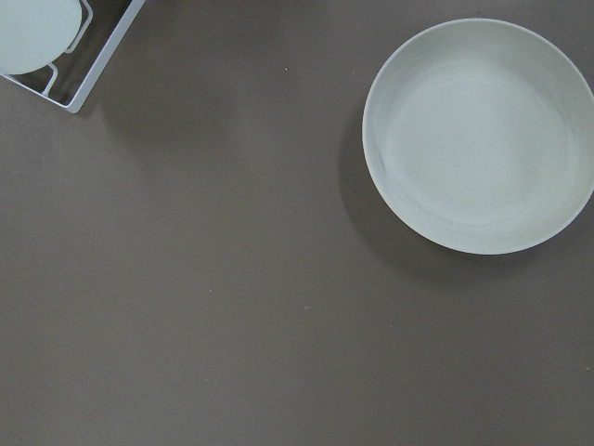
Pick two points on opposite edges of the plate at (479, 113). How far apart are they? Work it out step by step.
Real span: about 20.1 cm
Edges: (478, 19), (478, 253)
Span in the image = 253 - 19 = 234 px
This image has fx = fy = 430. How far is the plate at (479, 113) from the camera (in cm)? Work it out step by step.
Distance = focal length * real span / span in the image = 430 * 20.1 / 234 = 36.9 cm
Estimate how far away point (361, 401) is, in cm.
35.5
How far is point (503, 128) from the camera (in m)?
0.38
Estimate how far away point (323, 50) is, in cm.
38.5
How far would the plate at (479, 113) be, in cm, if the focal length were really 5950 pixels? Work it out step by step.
Distance = focal length * real span / span in the image = 5950 * 20.1 / 234 = 511.1 cm
